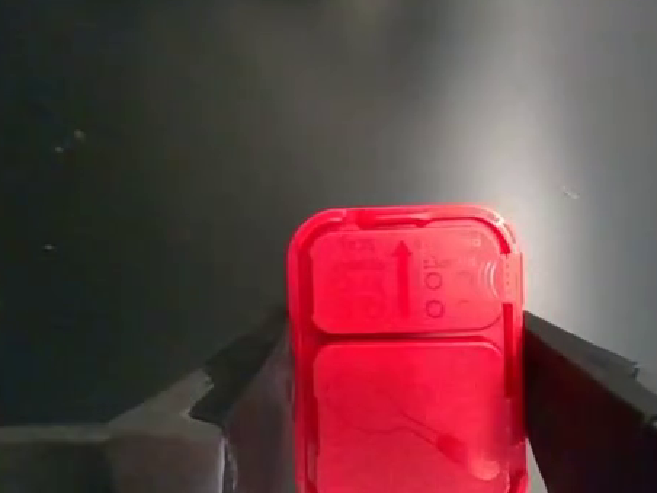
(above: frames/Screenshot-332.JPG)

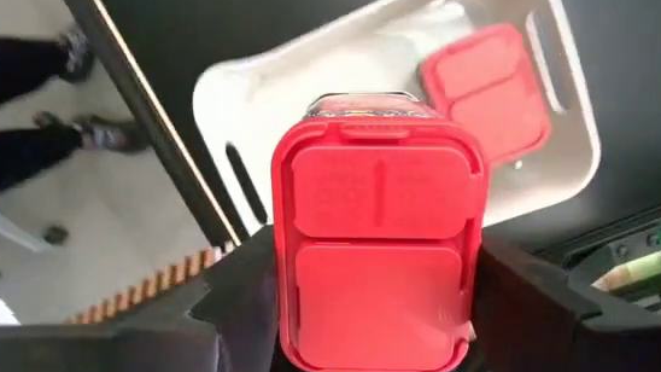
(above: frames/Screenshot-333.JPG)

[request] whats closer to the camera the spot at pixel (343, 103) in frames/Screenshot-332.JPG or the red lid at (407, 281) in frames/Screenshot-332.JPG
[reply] Pretty sure it's the red lid at (407, 281) in frames/Screenshot-332.JPG.
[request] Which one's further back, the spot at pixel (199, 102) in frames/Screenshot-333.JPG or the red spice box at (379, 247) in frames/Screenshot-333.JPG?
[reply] My answer is the spot at pixel (199, 102) in frames/Screenshot-333.JPG.
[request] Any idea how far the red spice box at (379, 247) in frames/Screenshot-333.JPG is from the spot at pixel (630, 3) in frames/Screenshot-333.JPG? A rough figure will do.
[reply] It comes to 28 centimetres.
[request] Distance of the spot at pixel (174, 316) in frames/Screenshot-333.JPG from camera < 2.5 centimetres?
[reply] no
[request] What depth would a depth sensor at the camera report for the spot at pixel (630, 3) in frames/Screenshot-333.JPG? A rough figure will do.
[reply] Roughly 25 centimetres from the viewpoint.
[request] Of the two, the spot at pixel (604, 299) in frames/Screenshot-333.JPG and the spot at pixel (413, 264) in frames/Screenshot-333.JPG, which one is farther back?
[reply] Probably the spot at pixel (413, 264) in frames/Screenshot-333.JPG.
